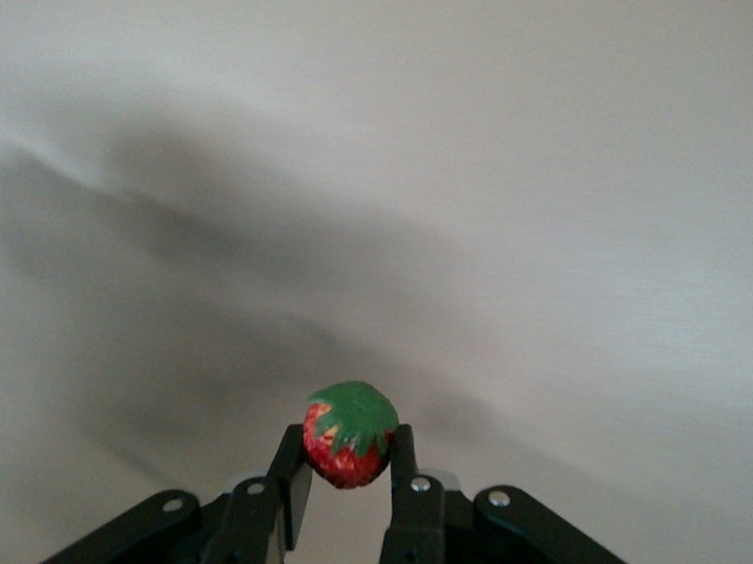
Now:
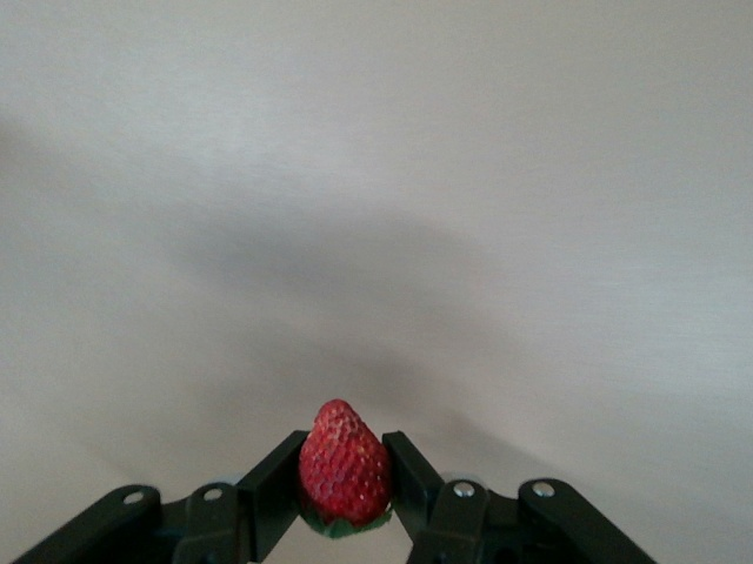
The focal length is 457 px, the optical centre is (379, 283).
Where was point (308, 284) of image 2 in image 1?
[305, 277]
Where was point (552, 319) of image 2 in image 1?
[531, 304]
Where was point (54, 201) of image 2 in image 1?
[55, 200]
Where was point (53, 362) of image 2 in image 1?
[58, 356]
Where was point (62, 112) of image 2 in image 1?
[61, 114]
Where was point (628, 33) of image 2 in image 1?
[596, 42]
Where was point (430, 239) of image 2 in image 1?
[418, 232]
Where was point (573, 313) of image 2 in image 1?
[550, 298]
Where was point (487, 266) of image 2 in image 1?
[471, 256]
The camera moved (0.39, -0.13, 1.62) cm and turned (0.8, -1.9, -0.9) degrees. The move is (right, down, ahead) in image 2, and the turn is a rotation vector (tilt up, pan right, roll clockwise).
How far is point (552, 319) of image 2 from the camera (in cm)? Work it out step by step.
In image 1: (531, 304)
Lens distortion: small
Without the rotation = (531, 304) rotated by (-0.8, 1.9, 0.9) degrees = (548, 313)
Parallax in y = 313 - 319 = -6 px, too small to triangulate
Depth ≈ 19.8 cm
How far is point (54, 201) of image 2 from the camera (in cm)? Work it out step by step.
In image 1: (55, 200)
Lens distortion: small
Without the rotation = (55, 200) rotated by (-0.8, 1.9, 0.9) degrees = (79, 204)
Parallax in x = 79 - 54 = 25 px
Pixels from centre = 79 - 379 = -300 px
Depth = (focal length · move right - pixels from centre · move ahead) / parallax = (457 · 0.39 - (-300) · 1.62) / 25 = (178.23 - (-486)) / 25 = 664.23 / 25 = 26.6 cm
